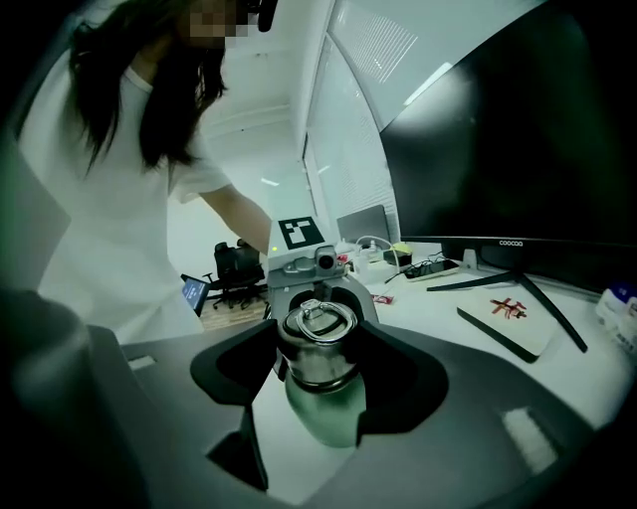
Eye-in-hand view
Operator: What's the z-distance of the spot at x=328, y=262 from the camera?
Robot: 18.1 centimeters
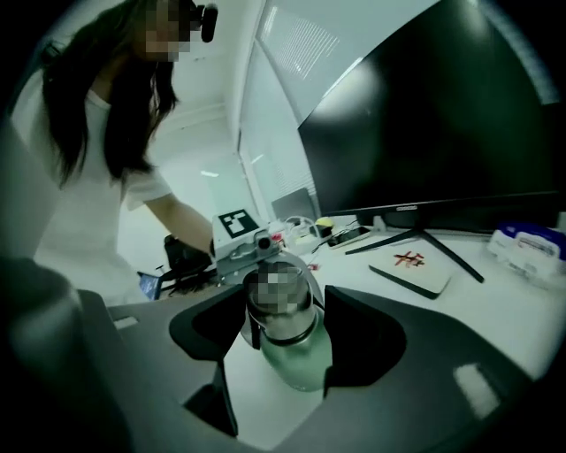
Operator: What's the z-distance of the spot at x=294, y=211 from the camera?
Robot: 101.9 centimeters
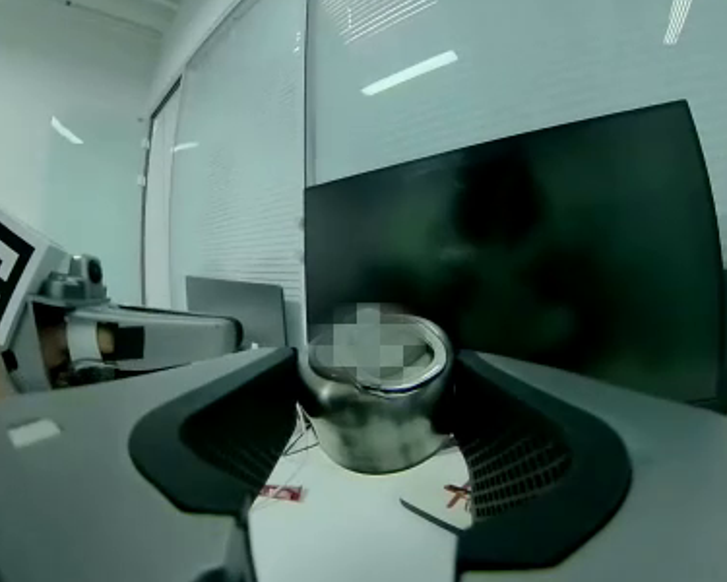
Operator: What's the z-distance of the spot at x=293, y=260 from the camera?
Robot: 80.7 centimeters
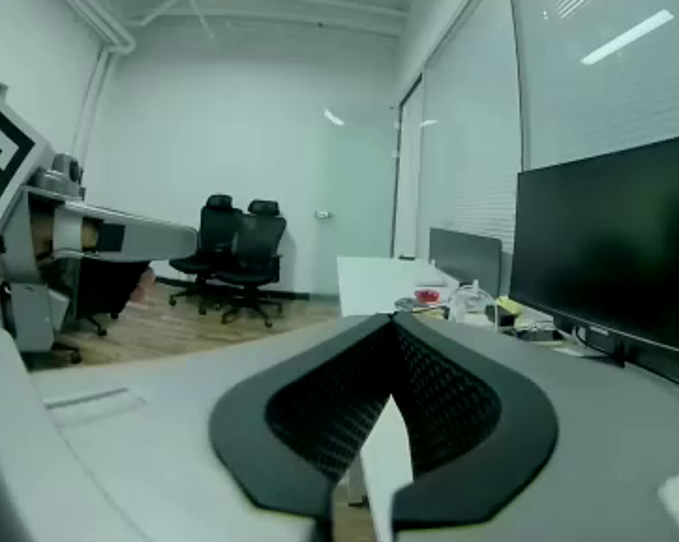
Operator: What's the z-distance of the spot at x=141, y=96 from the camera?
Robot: 292.4 centimeters
